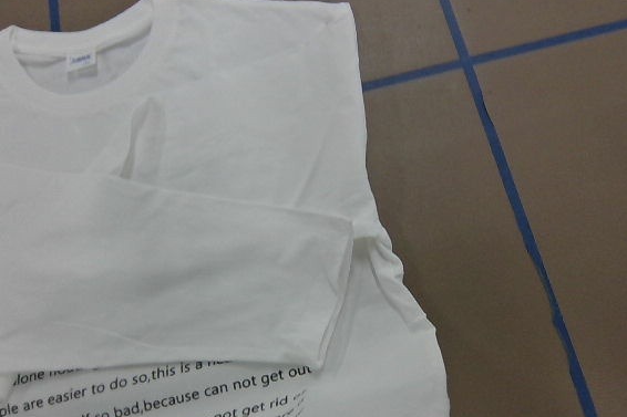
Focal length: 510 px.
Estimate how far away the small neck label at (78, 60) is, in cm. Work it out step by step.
Real span ~ 2.9 cm
Edge pixels: (66, 63), (95, 58)
Span in pixels = sqrt((95 - 66)**2 + (63 - 58)**2) = 29 px
Depth = focal length * real span / span in pixels = 510 * 2.9 / 29 = 51.0 cm
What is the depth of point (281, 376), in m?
0.405
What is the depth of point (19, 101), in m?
0.502
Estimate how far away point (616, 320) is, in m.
0.424
